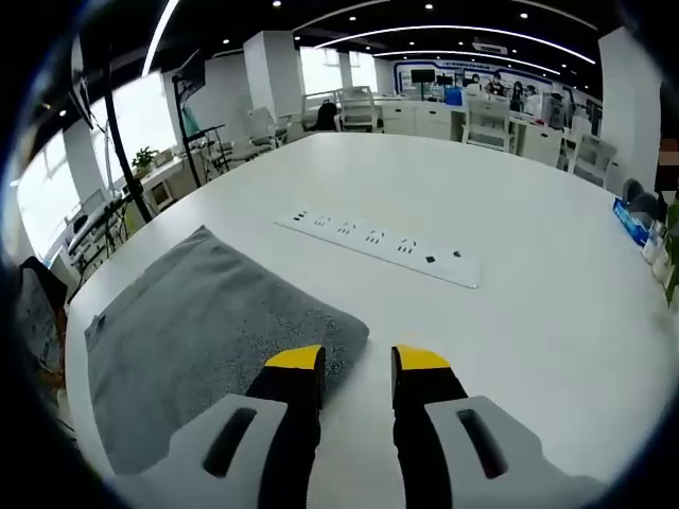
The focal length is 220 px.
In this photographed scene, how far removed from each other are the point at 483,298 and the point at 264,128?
3.322 meters

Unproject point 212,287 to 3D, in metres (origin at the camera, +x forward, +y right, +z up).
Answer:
(0.235, -0.170, -0.048)

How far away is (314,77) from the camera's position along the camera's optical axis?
13.994ft

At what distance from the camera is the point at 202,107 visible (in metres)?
2.926

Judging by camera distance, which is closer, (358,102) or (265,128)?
(358,102)

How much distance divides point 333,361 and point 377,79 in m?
7.192

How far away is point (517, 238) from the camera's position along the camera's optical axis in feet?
0.802

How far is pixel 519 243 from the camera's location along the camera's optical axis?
0.236 m

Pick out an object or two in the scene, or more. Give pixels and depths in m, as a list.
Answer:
- white power strip (377,247): 0.262 m
- towel (191,339): 0.177 m

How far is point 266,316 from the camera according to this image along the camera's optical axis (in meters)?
0.199

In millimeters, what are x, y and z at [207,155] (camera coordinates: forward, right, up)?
(1712, -1390, 900)

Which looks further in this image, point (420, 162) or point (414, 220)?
point (420, 162)

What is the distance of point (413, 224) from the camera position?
29.0cm

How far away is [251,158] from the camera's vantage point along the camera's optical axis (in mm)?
2604

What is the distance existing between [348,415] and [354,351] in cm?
5.2

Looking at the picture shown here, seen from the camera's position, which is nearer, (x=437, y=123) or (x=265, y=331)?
(x=265, y=331)

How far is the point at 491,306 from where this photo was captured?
177mm

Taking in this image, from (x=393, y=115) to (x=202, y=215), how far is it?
7.894ft
